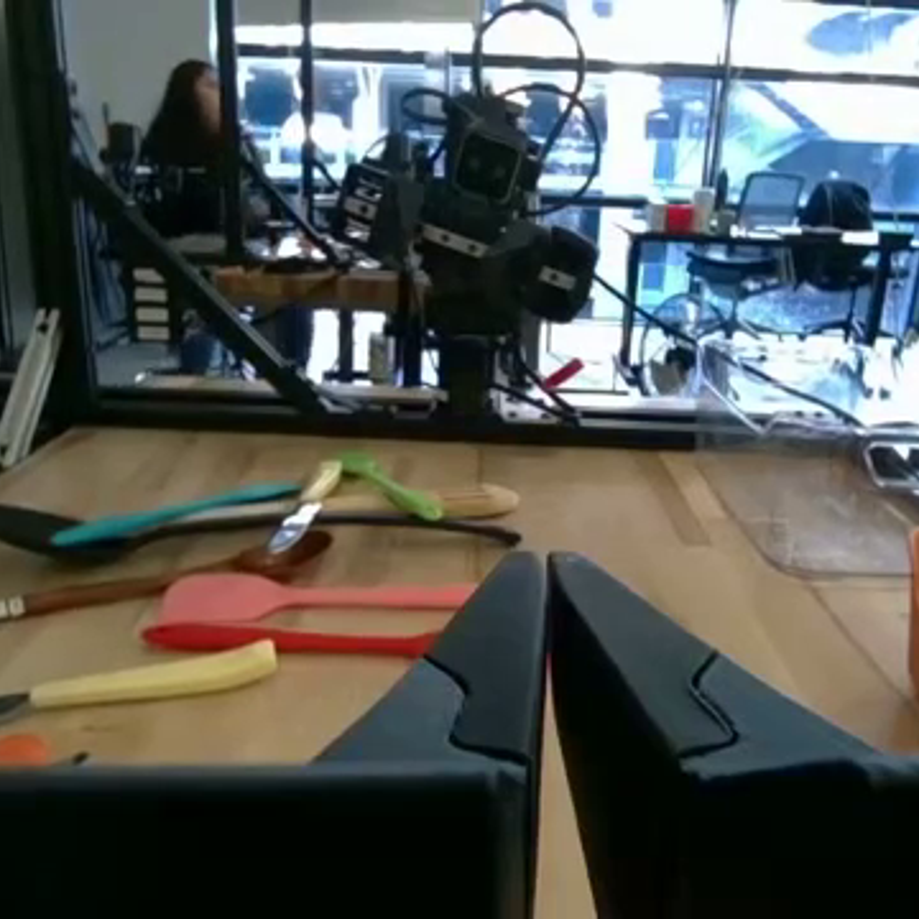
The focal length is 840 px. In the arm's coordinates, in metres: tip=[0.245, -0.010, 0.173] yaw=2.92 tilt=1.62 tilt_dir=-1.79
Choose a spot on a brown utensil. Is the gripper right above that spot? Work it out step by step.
Brown utensil: pixel (266, 562)
Going straight down, the gripper lands: below the picture
Gap right in the picture ≈ -0.138 m
Gap up in the picture ≈ 0.363 m
Picture right, in the arm's axes = (cos(yaw), sin(yaw)) = (cos(2.92), sin(2.92)) = (-0.976, 0.220)
Picture up, in the arm's axes = (-sin(yaw), cos(yaw)) = (-0.220, -0.976)
Move = gap right · picture right + gap up · picture up = -0.138 · (-0.976, 0.220) + 0.363 · (-0.220, -0.976) = (0.055, -0.385) m
Target = tip + move = (0.245, -0.010) + (0.055, -0.385) = (0.300, -0.395) m
Distance to move = √(0.055² + (-0.385)²) = 0.389 m
Lined up (within 0.02 m)? 0.389 ≥ 0.02, so no
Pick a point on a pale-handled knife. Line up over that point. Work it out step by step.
Pale-handled knife: pixel (205, 675)
Going straight down, the gripper lands: below the picture
Gap right in the picture ≈ -0.139 m
Gap up in the picture ≈ 0.245 m
Picture right, in the arm's axes = (cos(yaw), sin(yaw)) = (cos(2.92), sin(2.92)) = (-0.976, 0.220)
Picture up, in the arm's axes = (-sin(yaw), cos(yaw)) = (-0.220, -0.976)
Move = gap right · picture right + gap up · picture up = -0.139 · (-0.976, 0.220) + 0.245 · (-0.220, -0.976) = (0.082, -0.270) m
Target = tip + move = (0.245, -0.010) + (0.082, -0.270) = (0.327, -0.280) m
Distance to move = √(0.082² + (-0.270)²) = 0.282 m
Lined up already (within 0.02 m)? 0.282 ≥ 0.02, so no
